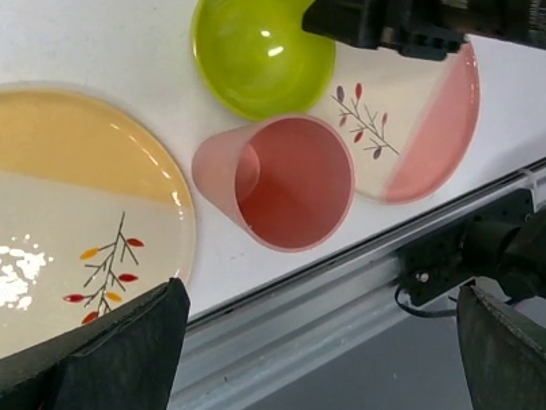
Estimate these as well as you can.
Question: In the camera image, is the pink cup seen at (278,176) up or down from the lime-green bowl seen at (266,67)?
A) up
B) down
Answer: B

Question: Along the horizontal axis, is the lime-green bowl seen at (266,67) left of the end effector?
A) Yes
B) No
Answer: A

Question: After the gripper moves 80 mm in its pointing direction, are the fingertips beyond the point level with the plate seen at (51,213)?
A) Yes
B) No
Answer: B

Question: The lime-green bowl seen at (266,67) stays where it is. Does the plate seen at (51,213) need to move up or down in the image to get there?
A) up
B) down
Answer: A

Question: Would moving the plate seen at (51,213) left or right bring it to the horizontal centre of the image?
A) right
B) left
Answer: A

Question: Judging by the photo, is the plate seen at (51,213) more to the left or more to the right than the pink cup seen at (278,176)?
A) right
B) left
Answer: B

